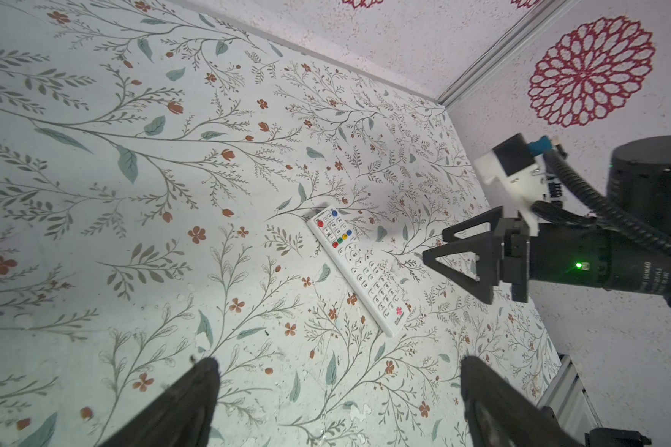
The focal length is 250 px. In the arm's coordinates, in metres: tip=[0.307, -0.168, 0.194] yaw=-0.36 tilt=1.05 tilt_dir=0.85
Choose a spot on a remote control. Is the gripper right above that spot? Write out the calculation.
Remote control: pixel (378, 291)
Where the gripper would land: (231, 372)
Gap right in the image ≈ 0.166 m
Gap up in the image ≈ 0.086 m
Image right, in the arm's axes = (cos(yaw), sin(yaw)) = (cos(-0.36), sin(-0.36)) = (0.936, -0.352)
Image up, in the arm's axes = (-sin(yaw), cos(yaw)) = (0.352, 0.936)
Move = gap right × image right + gap up × image up = 0.166 × (0.936, -0.352) + 0.086 × (0.352, 0.936) = (0.186, 0.022) m
Goal = tip + move = (0.307, -0.168) + (0.186, 0.022) = (0.493, -0.146) m
Distance to move = √(0.186² + 0.022²) = 0.187 m
Lined up (within 0.02 m)? 0.187 ≥ 0.02, so no
